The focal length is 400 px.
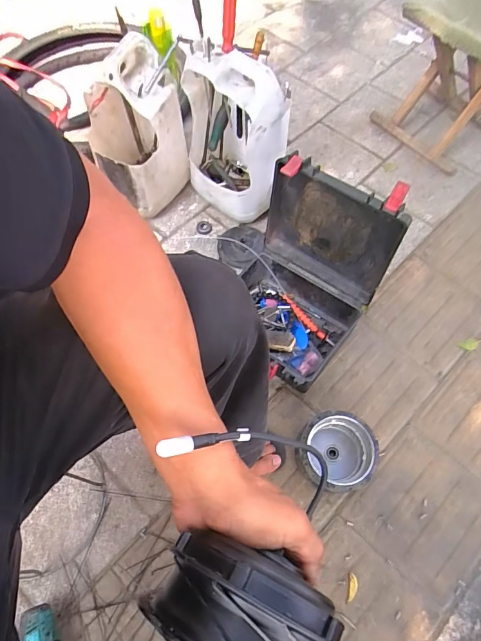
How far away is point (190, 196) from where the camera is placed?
118.6cm

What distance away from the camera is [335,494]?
752mm

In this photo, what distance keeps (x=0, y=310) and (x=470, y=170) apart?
121.9 cm

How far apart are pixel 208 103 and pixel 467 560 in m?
1.106

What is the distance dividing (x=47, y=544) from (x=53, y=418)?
52.4cm

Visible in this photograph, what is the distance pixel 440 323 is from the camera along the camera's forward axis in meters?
0.956

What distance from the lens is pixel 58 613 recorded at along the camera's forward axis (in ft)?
2.183

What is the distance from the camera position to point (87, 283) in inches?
11.57

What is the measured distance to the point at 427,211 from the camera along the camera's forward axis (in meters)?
1.117

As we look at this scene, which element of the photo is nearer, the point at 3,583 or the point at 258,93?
the point at 3,583

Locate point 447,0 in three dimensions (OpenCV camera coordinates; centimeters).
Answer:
(48.8, -73.5, 107.1)

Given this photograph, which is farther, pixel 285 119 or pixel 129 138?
pixel 129 138

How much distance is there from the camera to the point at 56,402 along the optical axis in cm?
37.6

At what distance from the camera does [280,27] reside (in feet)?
5.226

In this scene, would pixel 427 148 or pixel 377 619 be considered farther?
pixel 427 148

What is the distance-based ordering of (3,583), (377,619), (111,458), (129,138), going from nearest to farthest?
(3,583), (377,619), (111,458), (129,138)

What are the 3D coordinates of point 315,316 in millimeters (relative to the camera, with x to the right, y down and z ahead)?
(175, 2, 951)

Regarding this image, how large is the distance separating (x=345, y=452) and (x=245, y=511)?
555mm

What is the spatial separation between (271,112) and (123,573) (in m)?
0.969

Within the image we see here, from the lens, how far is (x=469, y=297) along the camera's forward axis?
38.74 inches

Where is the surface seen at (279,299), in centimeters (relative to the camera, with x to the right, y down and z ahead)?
(9.0, -3.8, 94.5)

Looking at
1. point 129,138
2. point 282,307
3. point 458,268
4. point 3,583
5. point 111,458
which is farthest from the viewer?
point 129,138

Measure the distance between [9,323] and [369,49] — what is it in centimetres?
150.9
